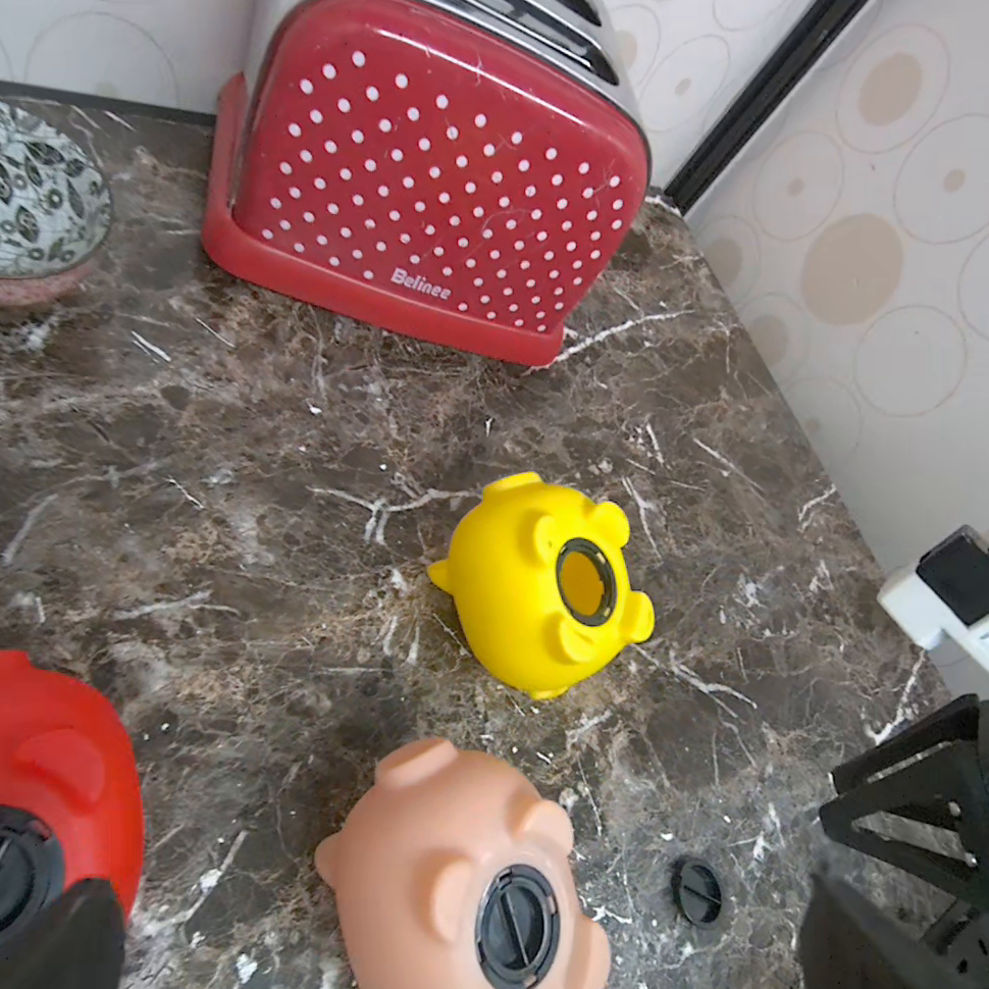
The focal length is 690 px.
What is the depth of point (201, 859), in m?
0.32
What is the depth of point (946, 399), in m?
0.68
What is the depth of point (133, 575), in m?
0.36
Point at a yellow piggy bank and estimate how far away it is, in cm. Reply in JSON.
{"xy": [554, 610], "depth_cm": 35.7}
